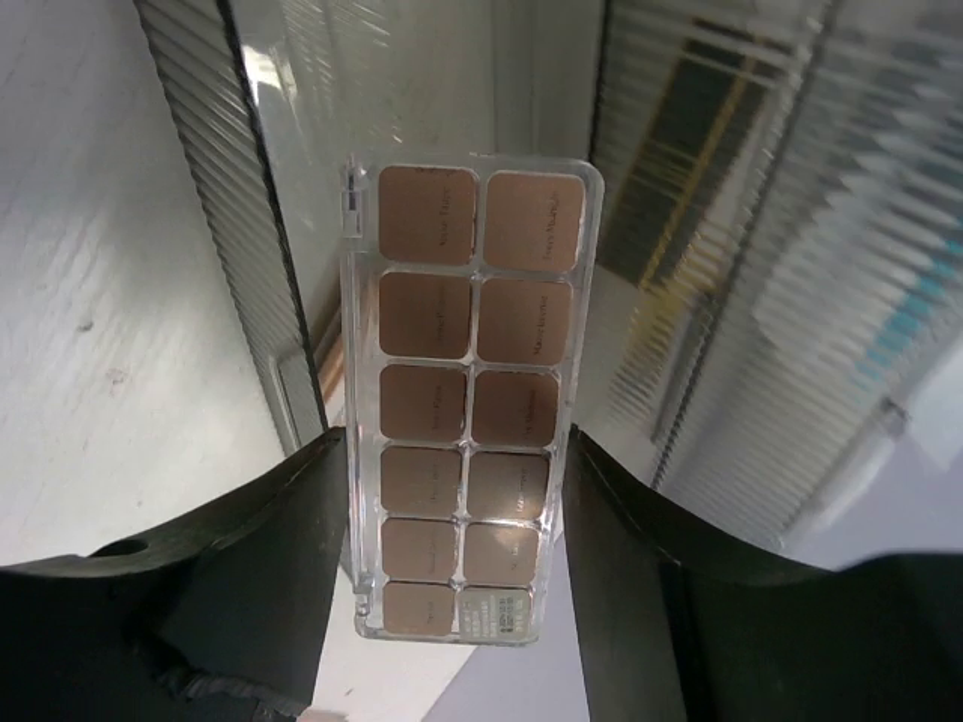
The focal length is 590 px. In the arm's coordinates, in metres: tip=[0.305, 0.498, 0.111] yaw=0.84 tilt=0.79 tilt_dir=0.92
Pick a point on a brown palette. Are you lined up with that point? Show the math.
Brown palette: at (461, 399)
Where the gripper would land if lowered vertically: (457, 435)
Offset right in the picture ≈ -0.004 m
Offset up in the picture ≈ 0.022 m
Picture right, in the arm's axes = (cos(yaw), sin(yaw)) = (cos(0.84), sin(0.84)) = (0.667, 0.745)
Picture up, in the arm's axes = (-sin(yaw), cos(yaw)) = (-0.745, 0.667)
Move = offset right × picture right + offset up × picture up = -0.004 × (0.667, 0.745) + 0.022 × (-0.745, 0.667) = (-0.019, 0.012) m
Goal = tip + move = (0.305, 0.498) + (-0.019, 0.012) = (0.286, 0.510) m
Distance to move = √((-0.019)² + 0.012²) = 0.022 m
Lined up (within 0.02 m)? 0.022 ≥ 0.02, so no
